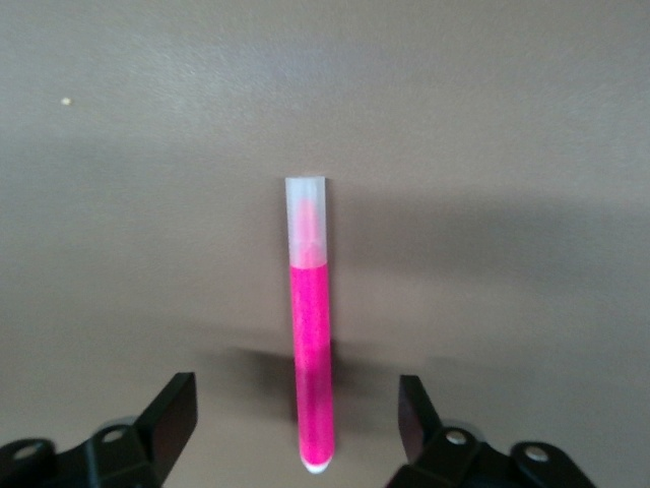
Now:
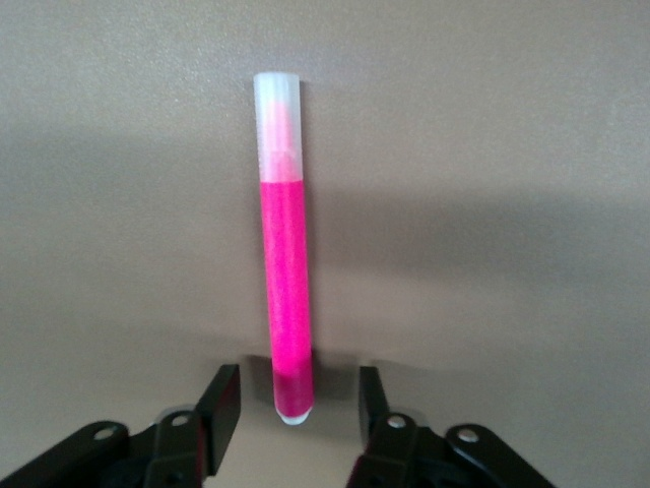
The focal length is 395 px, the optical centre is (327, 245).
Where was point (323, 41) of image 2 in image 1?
[345, 147]
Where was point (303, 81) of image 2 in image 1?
[327, 178]
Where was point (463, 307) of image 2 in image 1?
[467, 370]
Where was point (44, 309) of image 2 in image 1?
[97, 365]
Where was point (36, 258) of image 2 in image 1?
[92, 322]
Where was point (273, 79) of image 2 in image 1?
[303, 184]
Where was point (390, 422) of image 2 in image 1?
on the gripper
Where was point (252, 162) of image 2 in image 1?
[282, 245]
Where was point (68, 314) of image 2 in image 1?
[118, 370]
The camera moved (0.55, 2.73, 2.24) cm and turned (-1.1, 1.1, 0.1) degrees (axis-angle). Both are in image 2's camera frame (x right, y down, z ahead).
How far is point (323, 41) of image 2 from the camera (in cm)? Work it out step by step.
Match in image 1: (345, 147)
Lens distortion: small
Corrected for the turn = (345, 147) rotated by (1.1, -1.1, -0.1) degrees = (337, 139)
Shift in y = 139 - 41 = 98 px
Pixels from centre = 139 - 245 = -106 px
Depth = (focal length * move down - pixels from centre * move ahead) / shift = (395 * 2.73 - (-106) * 2.24) / 98 = (1078.35 - (-237.44)) / 98 = 1315.79 / 98 = 13.4 cm
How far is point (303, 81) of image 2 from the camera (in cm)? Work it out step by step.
Match in image 1: (327, 178)
Lens distortion: small
Corrected for the turn = (327, 178) rotated by (1.1, -1.1, -0.1) degrees = (319, 170)
Shift in y = 170 - 81 = 89 px
Pixels from centre = 170 - 245 = -75 px
Depth = (focal length * move down - pixels from centre * move ahead) / shift = (395 * 2.73 - (-75) * 2.24) / 89 = (1078.35 - (-168)) / 89 = 1246.35 / 89 = 14.0 cm
